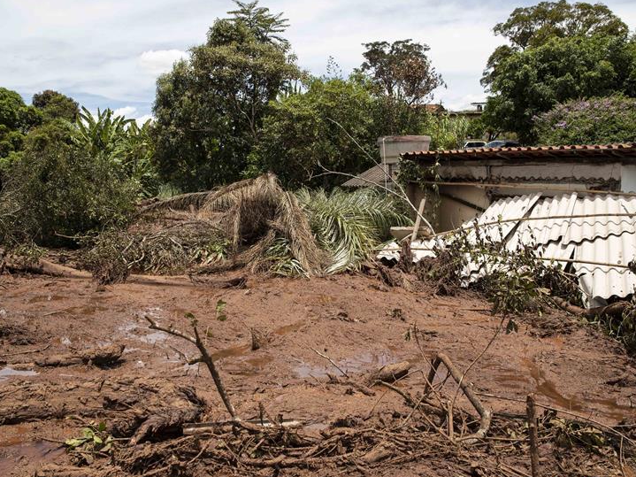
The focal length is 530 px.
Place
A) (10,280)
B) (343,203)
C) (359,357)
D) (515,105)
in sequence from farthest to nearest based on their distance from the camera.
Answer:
(515,105) → (343,203) → (10,280) → (359,357)

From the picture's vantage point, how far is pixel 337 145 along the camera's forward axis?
1317cm

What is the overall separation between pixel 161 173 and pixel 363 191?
7485 mm

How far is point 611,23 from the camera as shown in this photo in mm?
27311

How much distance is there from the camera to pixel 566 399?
5.25 m

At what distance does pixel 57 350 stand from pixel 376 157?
9.02 meters

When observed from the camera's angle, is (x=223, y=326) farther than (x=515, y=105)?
No

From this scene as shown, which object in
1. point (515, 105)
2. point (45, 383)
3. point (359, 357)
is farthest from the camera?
point (515, 105)

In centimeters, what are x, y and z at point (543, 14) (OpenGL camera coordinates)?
(1220, 1212, -2927)

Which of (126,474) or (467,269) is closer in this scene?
(126,474)

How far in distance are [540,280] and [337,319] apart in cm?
304

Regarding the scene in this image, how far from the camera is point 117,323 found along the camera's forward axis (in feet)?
23.6

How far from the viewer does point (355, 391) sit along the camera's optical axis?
507cm

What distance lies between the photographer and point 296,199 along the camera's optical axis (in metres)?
10.7

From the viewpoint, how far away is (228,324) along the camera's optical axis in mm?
7213

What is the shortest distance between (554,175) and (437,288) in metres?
3.19

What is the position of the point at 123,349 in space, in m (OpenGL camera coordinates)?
(-2.20, -1.25, -5.86)

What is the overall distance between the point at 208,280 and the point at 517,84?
16418 mm

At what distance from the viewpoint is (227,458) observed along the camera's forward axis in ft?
12.3

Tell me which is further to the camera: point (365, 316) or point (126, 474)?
point (365, 316)

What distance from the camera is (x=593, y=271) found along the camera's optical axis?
286 inches

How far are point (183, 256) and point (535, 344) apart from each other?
21.2ft

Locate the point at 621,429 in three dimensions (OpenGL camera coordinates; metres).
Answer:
(2.35, -1.48, -4.17)
